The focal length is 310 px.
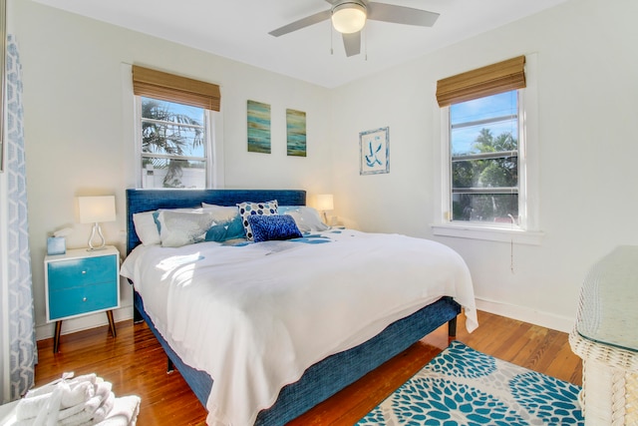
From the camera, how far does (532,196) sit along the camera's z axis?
9.18 ft

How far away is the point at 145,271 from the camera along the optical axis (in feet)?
7.27

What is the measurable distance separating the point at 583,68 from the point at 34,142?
4553 millimetres

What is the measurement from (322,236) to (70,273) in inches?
80.8

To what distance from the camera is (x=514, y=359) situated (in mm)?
2223

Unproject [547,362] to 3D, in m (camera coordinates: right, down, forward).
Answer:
(1.62, 1.06, 2.17)

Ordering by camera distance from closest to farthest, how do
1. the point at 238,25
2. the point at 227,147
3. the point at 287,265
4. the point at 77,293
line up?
the point at 287,265
the point at 77,293
the point at 238,25
the point at 227,147

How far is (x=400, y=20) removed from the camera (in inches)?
90.7

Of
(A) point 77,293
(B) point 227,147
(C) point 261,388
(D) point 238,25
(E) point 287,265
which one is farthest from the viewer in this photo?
(B) point 227,147

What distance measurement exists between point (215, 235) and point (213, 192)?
756mm

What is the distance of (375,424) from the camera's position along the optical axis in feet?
5.28

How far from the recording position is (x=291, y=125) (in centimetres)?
425

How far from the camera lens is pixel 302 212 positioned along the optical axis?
3.46 metres

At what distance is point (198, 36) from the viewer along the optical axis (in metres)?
3.13

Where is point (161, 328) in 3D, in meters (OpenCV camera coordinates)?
(-0.96, 0.71, 1.88)

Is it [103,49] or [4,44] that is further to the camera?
[103,49]

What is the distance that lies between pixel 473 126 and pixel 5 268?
3.91 metres

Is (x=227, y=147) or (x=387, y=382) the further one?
(x=227, y=147)

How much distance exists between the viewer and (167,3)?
2.58 metres

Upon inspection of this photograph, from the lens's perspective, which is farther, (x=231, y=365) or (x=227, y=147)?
(x=227, y=147)

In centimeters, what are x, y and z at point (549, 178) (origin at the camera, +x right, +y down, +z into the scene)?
(203, -31, 270)

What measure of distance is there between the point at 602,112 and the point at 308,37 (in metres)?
2.65

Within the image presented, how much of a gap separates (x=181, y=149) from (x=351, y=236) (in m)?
2.09
